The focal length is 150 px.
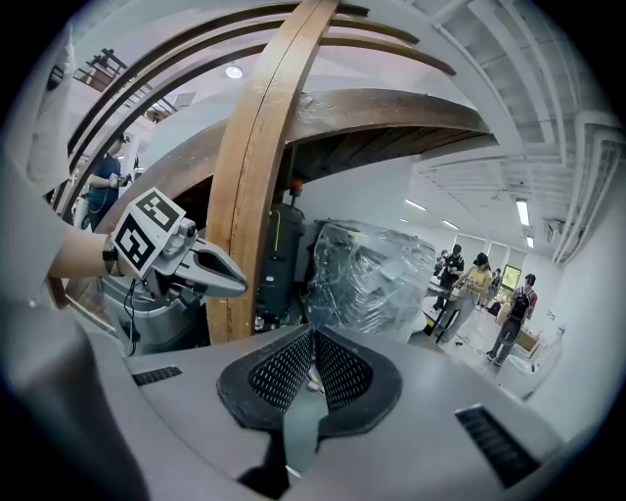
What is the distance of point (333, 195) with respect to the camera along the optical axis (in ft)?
5.755

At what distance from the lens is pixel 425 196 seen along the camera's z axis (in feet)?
10.803

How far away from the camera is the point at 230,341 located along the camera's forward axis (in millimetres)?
451

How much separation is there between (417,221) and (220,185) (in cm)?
504.4

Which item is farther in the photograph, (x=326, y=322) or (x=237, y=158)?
(x=326, y=322)

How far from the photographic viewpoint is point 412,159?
1846mm

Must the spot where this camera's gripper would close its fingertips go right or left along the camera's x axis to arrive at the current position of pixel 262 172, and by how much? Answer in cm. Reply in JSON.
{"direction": "left", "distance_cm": 12.6}

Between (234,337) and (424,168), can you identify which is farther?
(424,168)

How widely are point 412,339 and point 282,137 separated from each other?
222.5 centimetres

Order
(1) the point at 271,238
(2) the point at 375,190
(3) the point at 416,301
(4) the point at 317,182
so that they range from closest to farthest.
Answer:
(3) the point at 416,301 < (1) the point at 271,238 < (4) the point at 317,182 < (2) the point at 375,190

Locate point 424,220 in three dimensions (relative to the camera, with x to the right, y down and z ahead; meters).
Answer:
(3.481, -1.005, 4.018)

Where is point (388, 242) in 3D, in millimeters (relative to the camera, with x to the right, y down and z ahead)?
(327, -44, 609)

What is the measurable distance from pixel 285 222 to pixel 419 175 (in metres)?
3.262

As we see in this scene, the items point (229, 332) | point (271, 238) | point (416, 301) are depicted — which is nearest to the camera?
point (229, 332)

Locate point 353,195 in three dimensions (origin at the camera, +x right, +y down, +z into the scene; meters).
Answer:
(0.506, -0.737, 1.805)

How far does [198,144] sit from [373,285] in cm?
93.2

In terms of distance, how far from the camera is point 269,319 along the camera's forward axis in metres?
1.199

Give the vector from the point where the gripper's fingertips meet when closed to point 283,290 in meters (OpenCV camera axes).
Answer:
(-0.236, 0.243, 1.012)

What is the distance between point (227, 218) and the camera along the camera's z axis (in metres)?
0.355

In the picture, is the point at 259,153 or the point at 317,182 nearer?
the point at 259,153

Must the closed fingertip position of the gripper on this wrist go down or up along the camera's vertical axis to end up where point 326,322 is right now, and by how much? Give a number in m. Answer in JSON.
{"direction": "down", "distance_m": 0.367}

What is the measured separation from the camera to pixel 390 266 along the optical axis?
62.4 centimetres

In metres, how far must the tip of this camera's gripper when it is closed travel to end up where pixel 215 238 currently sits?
0.378

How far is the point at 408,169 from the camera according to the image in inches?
74.41

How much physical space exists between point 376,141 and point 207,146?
0.974m

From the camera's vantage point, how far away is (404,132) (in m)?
0.706

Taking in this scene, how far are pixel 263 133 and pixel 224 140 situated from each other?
106mm
